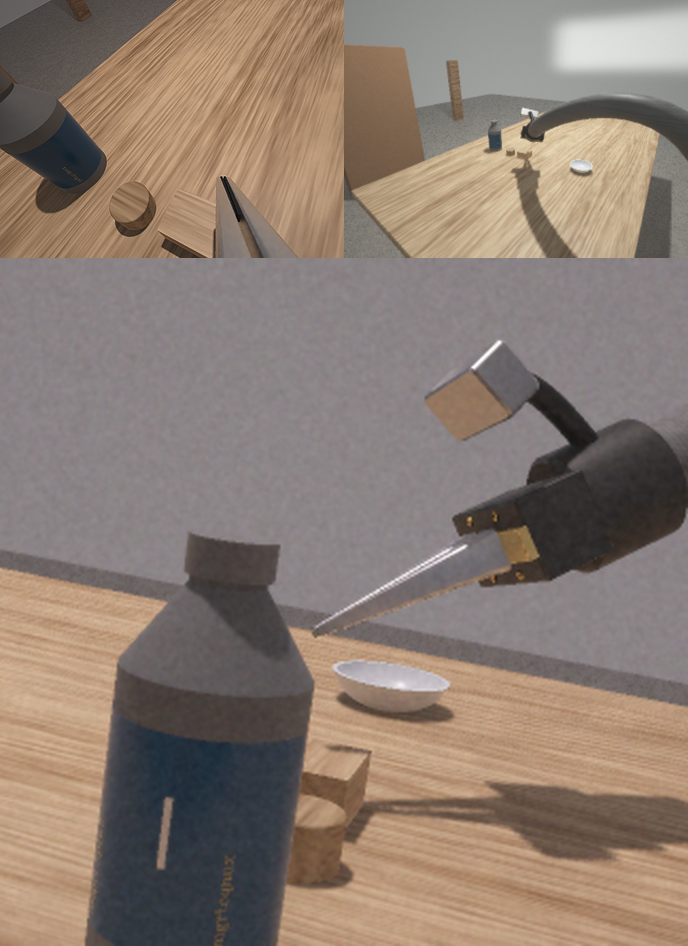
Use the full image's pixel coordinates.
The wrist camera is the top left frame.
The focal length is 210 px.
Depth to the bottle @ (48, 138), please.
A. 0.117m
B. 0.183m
B
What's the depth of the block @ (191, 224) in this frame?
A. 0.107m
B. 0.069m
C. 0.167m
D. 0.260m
C
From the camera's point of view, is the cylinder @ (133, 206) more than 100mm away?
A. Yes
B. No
A
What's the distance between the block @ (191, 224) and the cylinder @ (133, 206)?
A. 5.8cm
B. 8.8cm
A
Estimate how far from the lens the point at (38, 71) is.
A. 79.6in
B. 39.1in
A
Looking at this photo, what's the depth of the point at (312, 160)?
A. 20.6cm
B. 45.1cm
A
